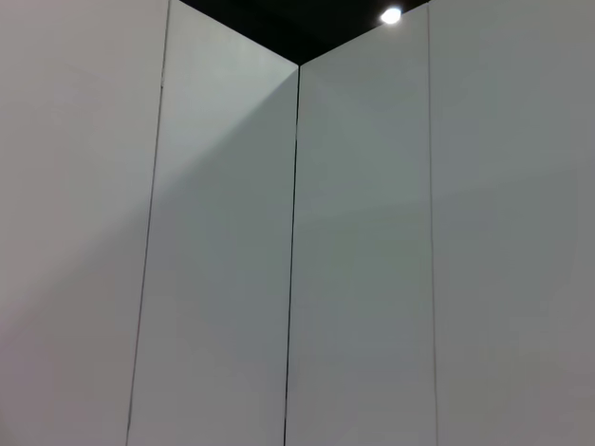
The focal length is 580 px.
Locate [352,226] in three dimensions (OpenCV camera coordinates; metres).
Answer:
(0.122, 0.007, 1.276)

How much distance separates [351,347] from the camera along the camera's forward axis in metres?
1.21

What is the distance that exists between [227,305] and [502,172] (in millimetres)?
614

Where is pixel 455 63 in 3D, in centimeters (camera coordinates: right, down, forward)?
(31.2, -31.5, 115.4)

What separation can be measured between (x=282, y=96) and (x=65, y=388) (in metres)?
0.84

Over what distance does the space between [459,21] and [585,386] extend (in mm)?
716

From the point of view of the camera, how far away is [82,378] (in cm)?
99.6

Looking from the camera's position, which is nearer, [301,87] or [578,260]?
[578,260]

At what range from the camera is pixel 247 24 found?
3.44 m

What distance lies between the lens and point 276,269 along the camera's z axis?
1.35m

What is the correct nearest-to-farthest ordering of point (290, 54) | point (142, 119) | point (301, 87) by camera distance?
point (142, 119)
point (301, 87)
point (290, 54)

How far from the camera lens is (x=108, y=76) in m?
1.11

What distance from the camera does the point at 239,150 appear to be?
1325 mm

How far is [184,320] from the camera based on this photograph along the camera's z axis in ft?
3.80

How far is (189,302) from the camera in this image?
46.10 inches

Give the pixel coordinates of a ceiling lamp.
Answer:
(390,16)

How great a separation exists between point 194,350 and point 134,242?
0.824 ft

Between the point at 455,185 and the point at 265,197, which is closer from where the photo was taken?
the point at 455,185
